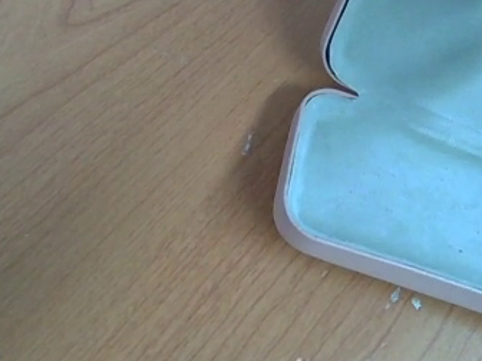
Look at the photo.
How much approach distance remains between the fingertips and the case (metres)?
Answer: 0.131 meters
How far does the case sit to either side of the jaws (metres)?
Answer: 0.085 meters to the right
